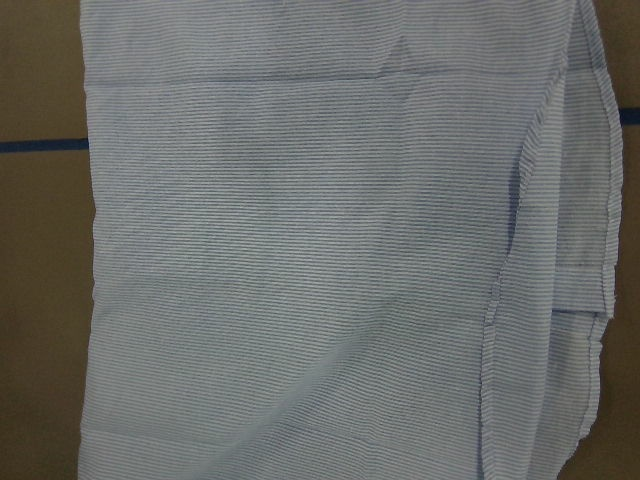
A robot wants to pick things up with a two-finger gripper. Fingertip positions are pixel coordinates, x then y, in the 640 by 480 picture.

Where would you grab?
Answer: [[511, 118], [583, 116]]

